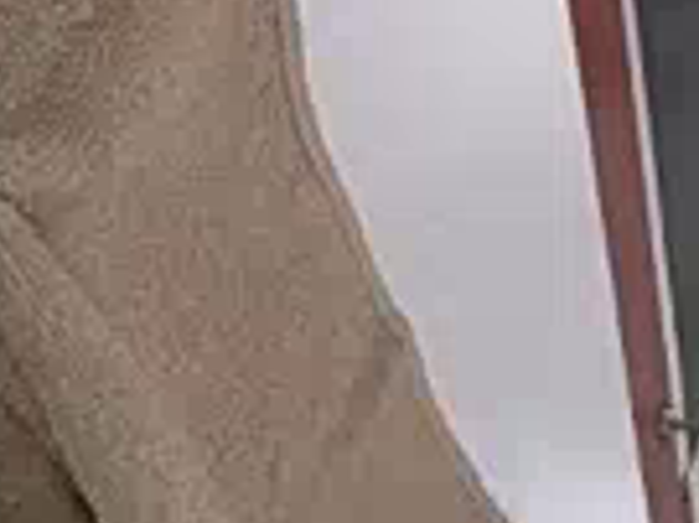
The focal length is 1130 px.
Answer this for the image: the point at <421, 147> closer to the camera than the point at <515, 328>? Write 1 for yes and 0 for no.

1

Need depth of the point at <608, 49> from the camera.

approx. 118.1 inches

Say how much deeper the point at <618, 121> sits than the point at <349, 173>.

approx. 106.7 inches

